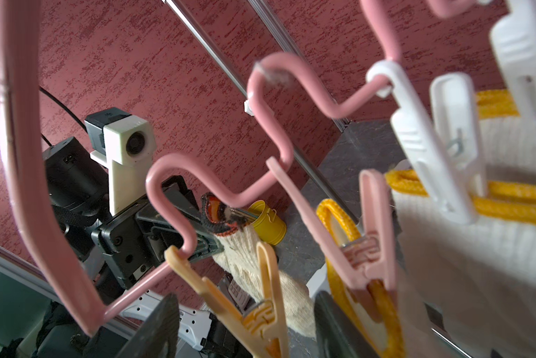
> To point my fingers straight at the clip @ (259, 329), up or down in my image?
down
